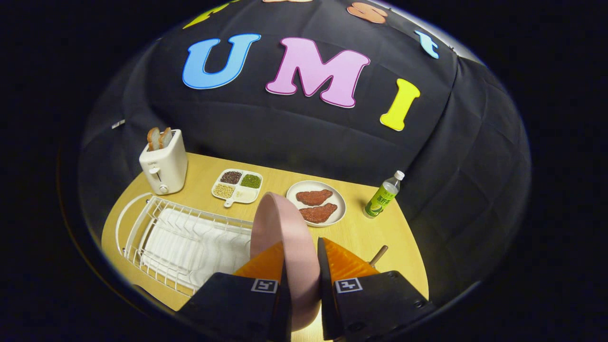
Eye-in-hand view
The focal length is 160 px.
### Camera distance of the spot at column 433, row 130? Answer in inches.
25.6 inches

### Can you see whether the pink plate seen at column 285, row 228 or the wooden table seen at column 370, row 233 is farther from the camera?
The wooden table

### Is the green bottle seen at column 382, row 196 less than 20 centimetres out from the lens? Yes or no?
No

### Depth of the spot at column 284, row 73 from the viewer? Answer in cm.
41.4 centimetres

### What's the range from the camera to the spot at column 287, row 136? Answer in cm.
58.4 centimetres

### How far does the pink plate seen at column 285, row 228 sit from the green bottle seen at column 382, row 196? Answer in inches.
16.4 inches

